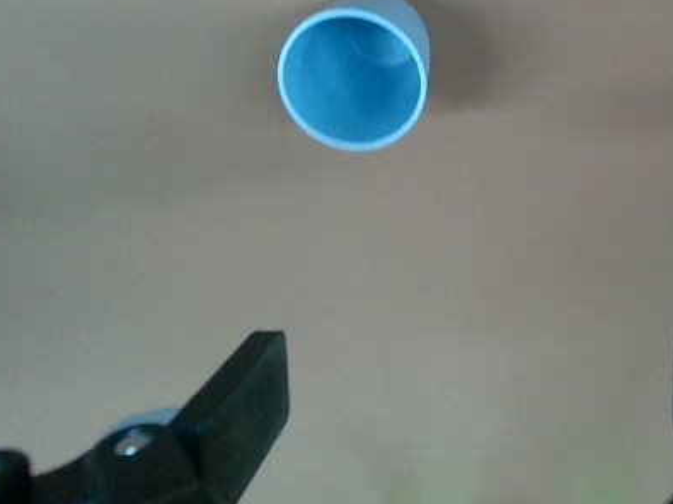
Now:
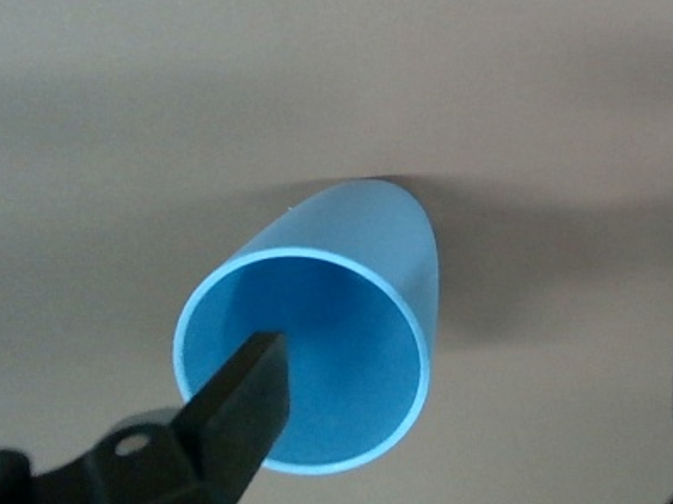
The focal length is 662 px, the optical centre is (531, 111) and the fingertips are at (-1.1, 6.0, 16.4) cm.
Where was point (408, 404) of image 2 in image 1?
[409, 113]
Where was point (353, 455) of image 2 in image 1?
[369, 140]
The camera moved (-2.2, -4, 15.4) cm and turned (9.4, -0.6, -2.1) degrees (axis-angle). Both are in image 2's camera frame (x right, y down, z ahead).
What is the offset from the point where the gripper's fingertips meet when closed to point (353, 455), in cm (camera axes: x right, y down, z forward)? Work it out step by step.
Match in image 1: (369, 140)
Lens distortion: small
With the camera's turn undone = (369, 140) rotated by (-9.4, 0.6, 2.1) degrees = (370, 244)
Parallax in y = 244 - 455 = -211 px
Pixels from centre = 244 - 111 = 133 px
Depth = (focal length * move down - pixels from centre * move ahead) / parallax = (662 * (-4) - 133 * 15.4) / (-211) = (-2648 - 2048.2) / (-211) = -4696.2 / (-211) = 22.3 cm
Right of the camera = (x - centre x) * depth / focal length = (353 - 531) * 22.3 / 662 = -6.0 cm
Down from the camera = (y - centre y) * depth / focal length = (455 - 111) * 22.3 / 662 = 11.6 cm
Offset = (right, down, depth) - fingertips = (-6.0, 11.6, 22.3) - (-1.1, 6.0, 16.4) = (-4.9, 5.6, 5.9) cm
Between the fingers? no
